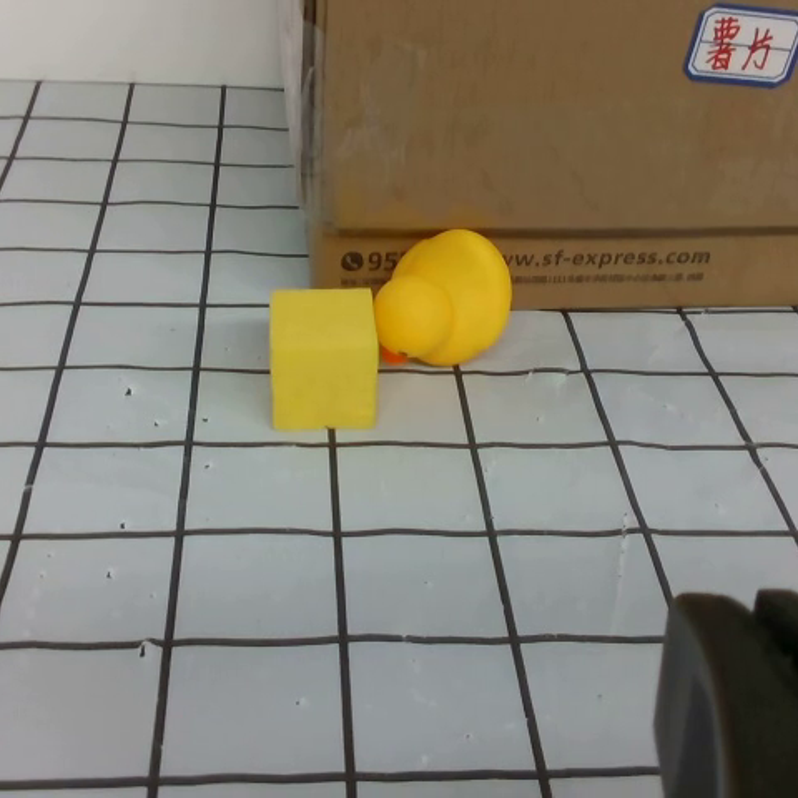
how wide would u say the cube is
Looks like 1.4 inches.
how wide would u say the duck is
Looks like 2.0 inches.
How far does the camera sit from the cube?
The depth is 13.4 inches.
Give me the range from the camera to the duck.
14.4 inches.
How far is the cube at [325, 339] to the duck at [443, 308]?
~2.0 inches
